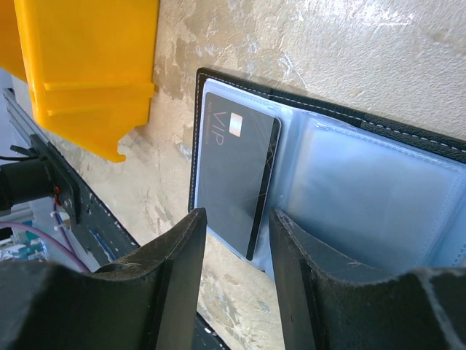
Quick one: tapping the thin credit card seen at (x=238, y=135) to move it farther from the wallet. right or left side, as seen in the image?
Right.

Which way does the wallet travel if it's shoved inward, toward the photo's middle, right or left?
Left.

